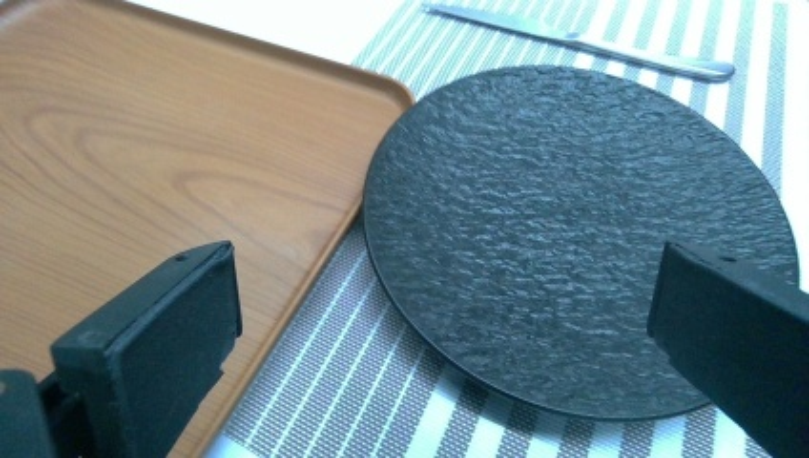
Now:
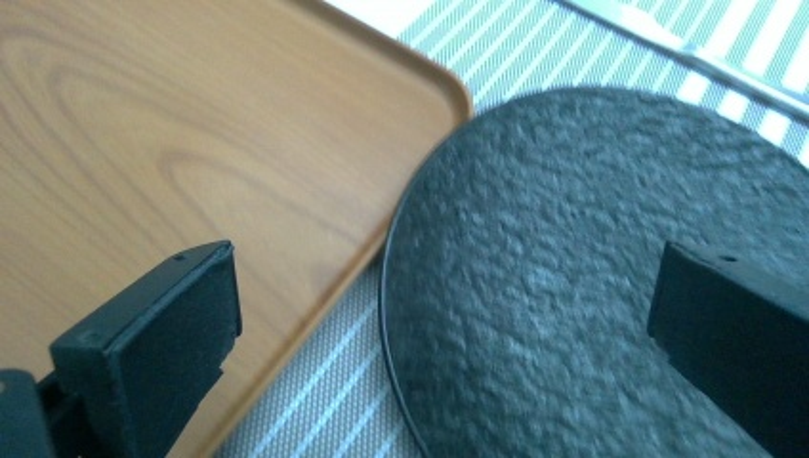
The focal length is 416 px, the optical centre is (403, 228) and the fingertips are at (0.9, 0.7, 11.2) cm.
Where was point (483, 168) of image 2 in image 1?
[429, 138]
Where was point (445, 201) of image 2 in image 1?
[404, 164]
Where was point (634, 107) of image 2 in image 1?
[535, 78]
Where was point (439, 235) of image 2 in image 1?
[404, 189]
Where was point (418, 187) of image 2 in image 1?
[381, 157]
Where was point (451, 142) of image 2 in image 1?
[400, 122]
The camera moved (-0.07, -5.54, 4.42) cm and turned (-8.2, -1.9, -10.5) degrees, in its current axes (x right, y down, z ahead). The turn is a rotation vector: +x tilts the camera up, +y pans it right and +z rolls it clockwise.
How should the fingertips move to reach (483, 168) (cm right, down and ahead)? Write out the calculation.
Match in image 1: (429, 138)
Lens distortion: small
Without the rotation = (429, 138) rotated by (8.2, 1.9, 10.5) degrees = (467, 81)
Parallax in y = 81 - 168 = -87 px
Pixels from centre = 81 - 228 = -147 px
Depth = (focal length * move down - pixels from centre * move ahead) / parallax = (416 * (-5.54) - (-147) * 4.42) / (-87) = (-2304.64 - (-649.74)) / (-87) = -1654.9 / (-87) = 19.0 cm
Right of the camera = (x - centre x) * depth / focal length = (483 - 403) * 19.0 / 416 = 3.7 cm
Down from the camera = (y - centre y) * depth / focal length = (168 - 228) * 19.0 / 416 = -2.7 cm
From the fingertips = (right, down, depth) - fingertips = (3.7, -2.7, 19.0) - (0.9, 0.7, 11.2) = (2.8, -3.4, 7.8) cm
Would closing now pinch that exact spot? no
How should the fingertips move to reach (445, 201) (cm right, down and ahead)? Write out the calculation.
Match in image 1: (404, 164)
Lens distortion: small
Without the rotation = (404, 164) rotated by (8.2, 1.9, 10.5) degrees = (436, 104)
Parallax in y = 104 - 201 = -97 px
Pixels from centre = 104 - 228 = -124 px
Depth = (focal length * move down - pixels from centre * move ahead) / parallax = (416 * (-5.54) - (-124) * 4.42) / (-97) = (-2304.64 - (-548.08)) / (-97) = -1756.56 / (-97) = 18.1 cm
Right of the camera = (x - centre x) * depth / focal length = (445 - 403) * 18.1 / 416 = 1.8 cm
Down from the camera = (y - centre y) * depth / focal length = (201 - 228) * 18.1 / 416 = -1.2 cm
From the fingertips = (right, down, depth) - fingertips = (1.8, -1.2, 18.1) - (0.9, 0.7, 11.2) = (0.9, -1.9, 6.9) cm
Would closing now pinch that exact spot? no
